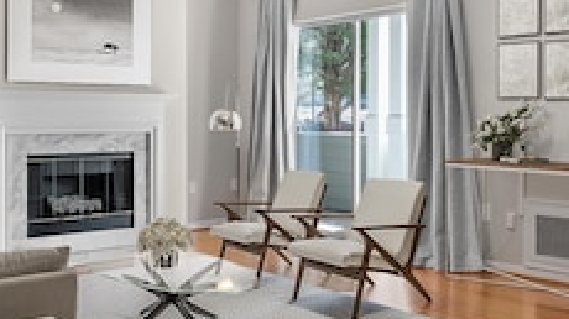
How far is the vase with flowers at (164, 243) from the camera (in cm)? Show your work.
Edges: (136, 243), (192, 243)
True span ≈ 30.0 cm
Span in pixels = 192 - 136 = 56 px
Focal length ≈ 770 px
Distance from the camera = focal length * true span / span in pixels = 770 * 30.0 / 56 = 412.5 cm
